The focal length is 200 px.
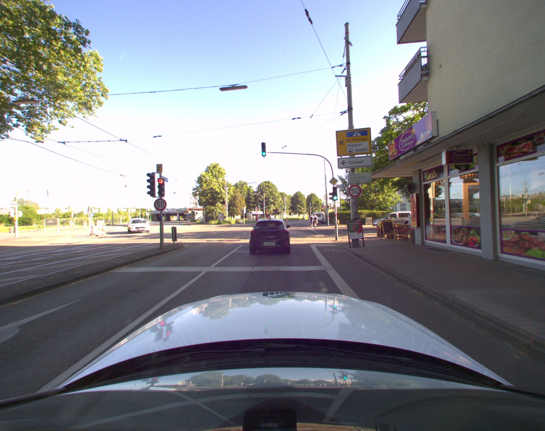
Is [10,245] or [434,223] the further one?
[10,245]

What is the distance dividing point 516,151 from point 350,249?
5.58 meters

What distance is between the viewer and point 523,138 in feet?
15.8

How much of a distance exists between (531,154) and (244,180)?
67.6 metres

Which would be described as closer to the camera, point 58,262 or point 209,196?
point 58,262

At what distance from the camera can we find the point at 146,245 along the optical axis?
11.7 metres

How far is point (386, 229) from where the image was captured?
10982mm

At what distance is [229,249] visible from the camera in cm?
942

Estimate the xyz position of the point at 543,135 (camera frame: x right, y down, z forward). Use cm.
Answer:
(576, -168, 440)

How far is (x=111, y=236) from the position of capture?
62.1 feet

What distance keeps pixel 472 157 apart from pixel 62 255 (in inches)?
622

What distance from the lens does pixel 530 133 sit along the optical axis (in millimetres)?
4631

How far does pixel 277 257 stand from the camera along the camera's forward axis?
7.71 m

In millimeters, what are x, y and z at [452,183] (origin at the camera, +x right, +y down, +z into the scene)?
(7556, -1312, 8758)

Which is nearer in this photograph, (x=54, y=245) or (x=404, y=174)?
(x=404, y=174)

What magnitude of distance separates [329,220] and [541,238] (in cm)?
2610

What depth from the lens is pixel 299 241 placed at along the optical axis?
488 inches

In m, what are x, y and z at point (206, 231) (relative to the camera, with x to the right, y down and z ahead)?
(-8.09, 1.92, 23.65)

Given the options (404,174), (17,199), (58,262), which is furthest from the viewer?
(17,199)

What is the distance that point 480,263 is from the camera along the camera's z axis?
519 cm

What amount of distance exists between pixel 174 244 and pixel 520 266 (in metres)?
12.4

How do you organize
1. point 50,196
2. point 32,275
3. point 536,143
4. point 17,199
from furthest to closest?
1. point 50,196
2. point 17,199
3. point 32,275
4. point 536,143

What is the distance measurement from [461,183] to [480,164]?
3.62 metres
